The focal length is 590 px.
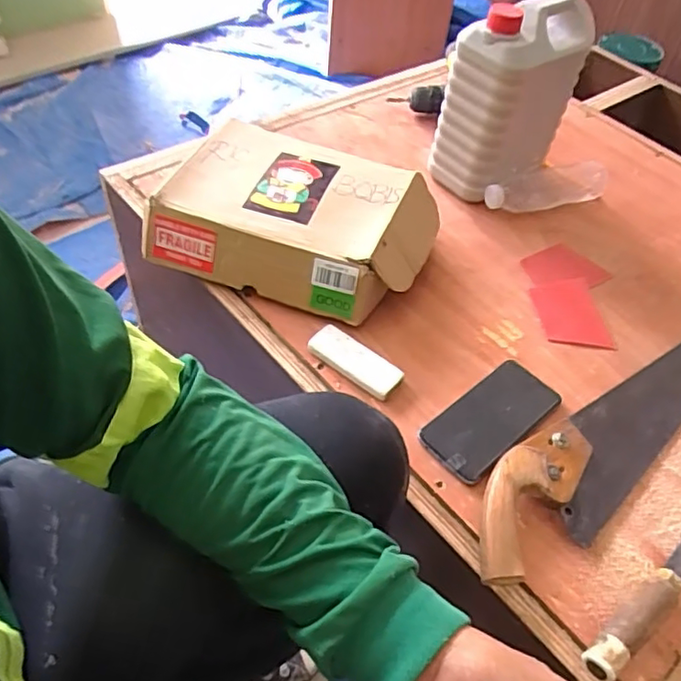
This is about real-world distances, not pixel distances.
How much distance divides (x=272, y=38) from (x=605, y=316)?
154.0cm

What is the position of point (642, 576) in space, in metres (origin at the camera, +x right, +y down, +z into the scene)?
(0.266, 0.209, 0.513)

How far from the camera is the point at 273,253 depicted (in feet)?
2.152

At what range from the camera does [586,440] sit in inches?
22.50

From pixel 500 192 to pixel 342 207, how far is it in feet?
0.818

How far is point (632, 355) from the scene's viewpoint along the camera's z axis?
2.213 ft

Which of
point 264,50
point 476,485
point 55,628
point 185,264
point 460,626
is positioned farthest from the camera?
point 264,50

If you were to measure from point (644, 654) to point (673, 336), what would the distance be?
38.0cm

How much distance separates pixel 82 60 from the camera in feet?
5.483

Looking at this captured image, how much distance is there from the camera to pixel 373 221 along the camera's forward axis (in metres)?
0.670

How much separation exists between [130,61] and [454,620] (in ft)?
5.775

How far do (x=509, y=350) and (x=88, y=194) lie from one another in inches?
38.76

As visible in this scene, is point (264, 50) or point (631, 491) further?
point (264, 50)

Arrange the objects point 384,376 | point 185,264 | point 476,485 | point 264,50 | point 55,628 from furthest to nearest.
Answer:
1. point 264,50
2. point 185,264
3. point 384,376
4. point 476,485
5. point 55,628

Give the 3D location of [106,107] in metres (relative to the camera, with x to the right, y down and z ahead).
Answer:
(-0.585, -0.582, 1.522)

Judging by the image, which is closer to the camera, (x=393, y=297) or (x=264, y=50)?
(x=393, y=297)

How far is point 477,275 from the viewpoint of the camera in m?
0.751

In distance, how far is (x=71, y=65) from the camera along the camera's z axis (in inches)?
65.44

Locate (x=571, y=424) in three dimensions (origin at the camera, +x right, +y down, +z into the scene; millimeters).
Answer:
(231, 84, 586)

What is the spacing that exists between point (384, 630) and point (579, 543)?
27.4 cm

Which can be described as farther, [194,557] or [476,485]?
[476,485]

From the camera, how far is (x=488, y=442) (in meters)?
0.568

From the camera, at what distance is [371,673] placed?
32.5cm
